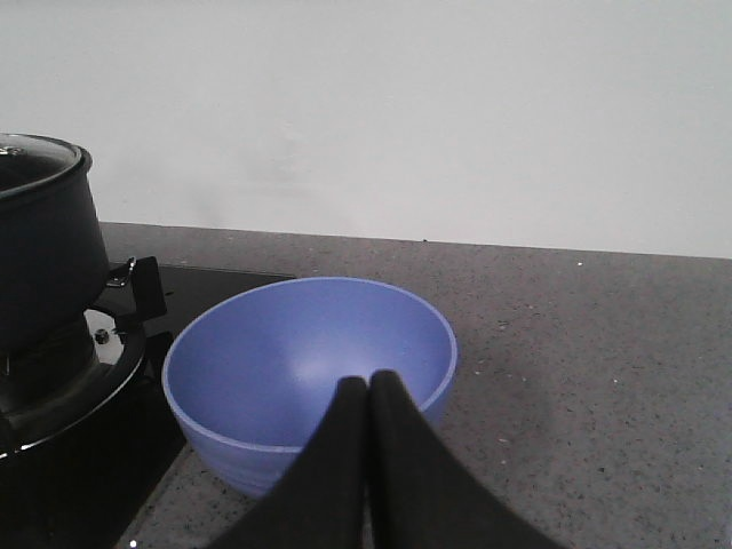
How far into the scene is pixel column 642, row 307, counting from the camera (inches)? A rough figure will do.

Around 18 inches

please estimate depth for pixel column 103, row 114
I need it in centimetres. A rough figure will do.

Around 59 centimetres

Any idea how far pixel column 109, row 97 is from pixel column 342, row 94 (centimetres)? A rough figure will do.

Around 25 centimetres

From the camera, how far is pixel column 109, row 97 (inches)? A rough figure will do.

Around 23 inches

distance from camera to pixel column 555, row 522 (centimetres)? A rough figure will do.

Around 28 centimetres

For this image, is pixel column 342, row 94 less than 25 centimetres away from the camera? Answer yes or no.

No

